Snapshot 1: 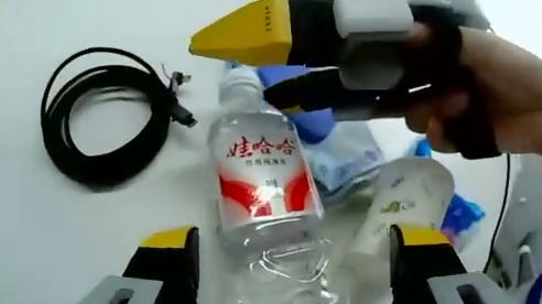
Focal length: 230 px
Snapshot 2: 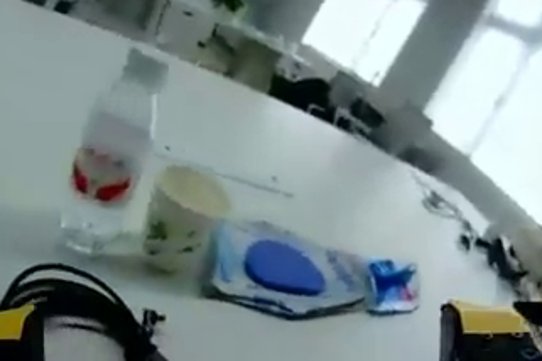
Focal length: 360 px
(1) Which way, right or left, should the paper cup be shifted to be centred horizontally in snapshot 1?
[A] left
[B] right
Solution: [A] left
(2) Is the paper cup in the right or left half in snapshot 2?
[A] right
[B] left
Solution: [B] left
